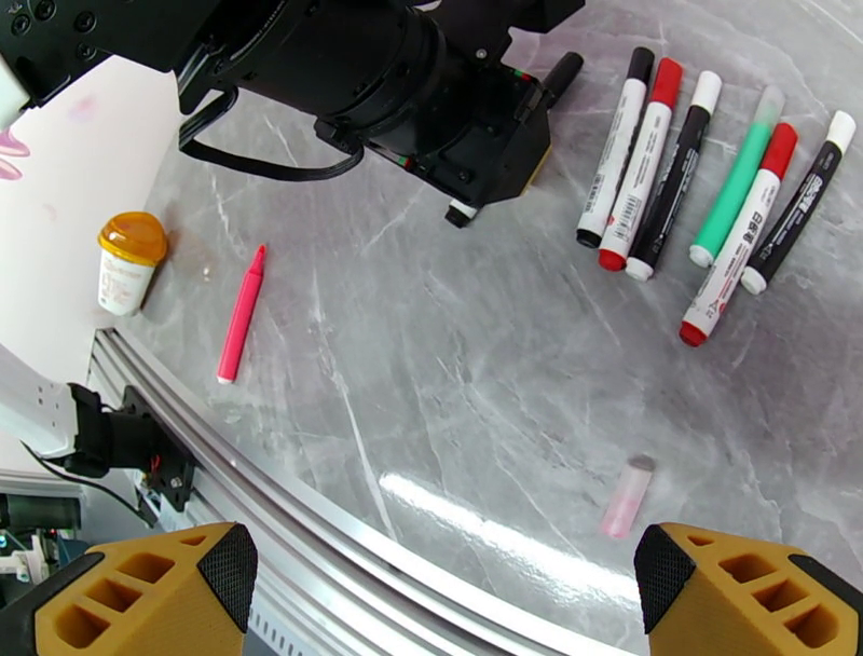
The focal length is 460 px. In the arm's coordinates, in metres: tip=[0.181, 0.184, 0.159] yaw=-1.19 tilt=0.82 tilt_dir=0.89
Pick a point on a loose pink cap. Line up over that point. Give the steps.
Loose pink cap: pixel (626, 496)
Where the gripper would land: (586, 478)
Error right in the image: about 0.023 m
Error up in the image: about -0.010 m
Image right, in the arm's axes = (cos(yaw), sin(yaw)) = (cos(-1.19), sin(-1.19)) = (0.372, -0.928)
Image up, in the arm's axes = (-sin(yaw), cos(yaw)) = (0.928, 0.372)
Move = error right * image right + error up * image up = 0.023 * (0.372, -0.928) + (-0.010) * (0.928, 0.372) = (-0.001, -0.025) m
New position = tip + move = (0.181, 0.184) + (-0.001, -0.025) = (0.180, 0.159) m
Distance to move = sqrt((-0.001)^2 + (-0.025)^2) = 0.025 m
Already lined up (within 0.02 m)? 0.025 >= 0.02, so no
